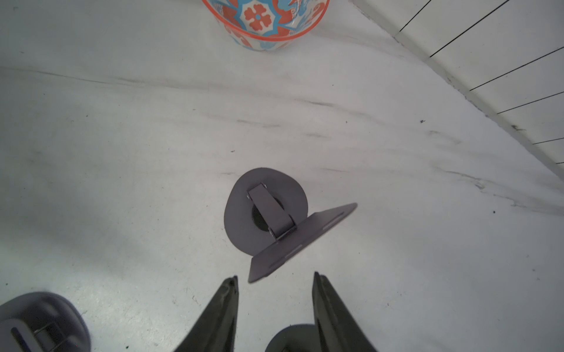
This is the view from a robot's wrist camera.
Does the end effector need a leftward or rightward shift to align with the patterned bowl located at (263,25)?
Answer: With respect to the fingers, the patterned bowl located at (263,25) is located on the left.
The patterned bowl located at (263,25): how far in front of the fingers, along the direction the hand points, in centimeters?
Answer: The patterned bowl located at (263,25) lies ahead of the gripper tips, along the gripper axis, by 19.1cm.
